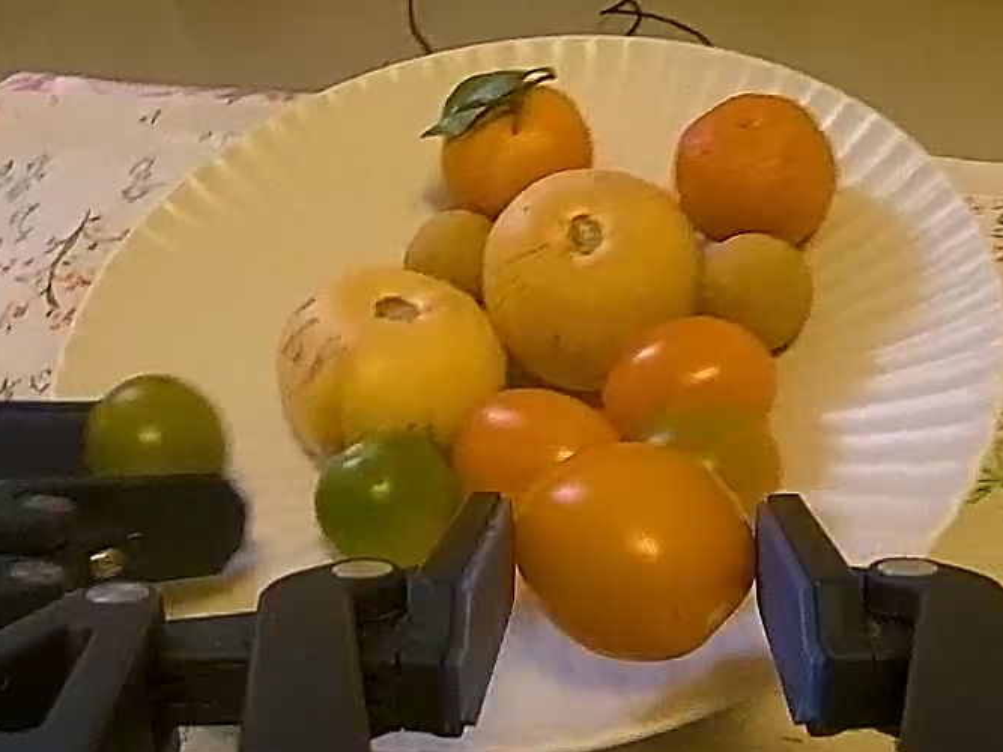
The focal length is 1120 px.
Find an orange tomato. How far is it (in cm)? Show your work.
Position in the image: (636, 551)
Endpoints: (570, 460), (705, 640)
Size in the image = sqrt((705 - 570)**2 + (640 - 460)**2) = 225 px
Physical size ~ 3.1 cm
Distance = focal length * physical size / size in the image = 1120 * 3.1 / 225 = 15.4 cm
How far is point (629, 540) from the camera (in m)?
0.144
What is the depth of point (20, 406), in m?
0.184
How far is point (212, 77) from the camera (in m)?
1.060
